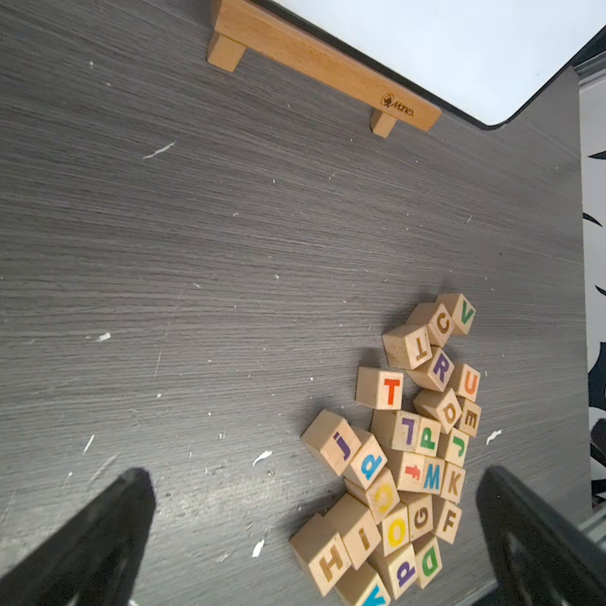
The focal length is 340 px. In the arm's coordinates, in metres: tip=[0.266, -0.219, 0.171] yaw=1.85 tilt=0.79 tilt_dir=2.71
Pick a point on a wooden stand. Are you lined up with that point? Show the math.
Wooden stand: at (247, 26)
Where the gripper would land if lowered vertically: (175, 400)
Error right in the picture ≈ 0.021 m
Error up in the picture ≈ 0.214 m
Picture right, in the arm's axes = (cos(yaw), sin(yaw)) = (cos(1.85), sin(1.85)) = (-0.276, 0.961)
Picture up, in the arm's axes = (-sin(yaw), cos(yaw)) = (-0.961, -0.276)
Move = error right × picture right + error up × picture up = 0.021 × (-0.276, 0.961) + 0.214 × (-0.961, -0.276) = (-0.211, -0.039) m
Target = tip + move = (0.266, -0.219) + (-0.211, -0.039) = (0.055, -0.258) m
Distance to move = √((-0.211)² + (-0.039)²) = 0.215 m
Lined up (within 0.02 m)? 0.215 ≥ 0.02, so no
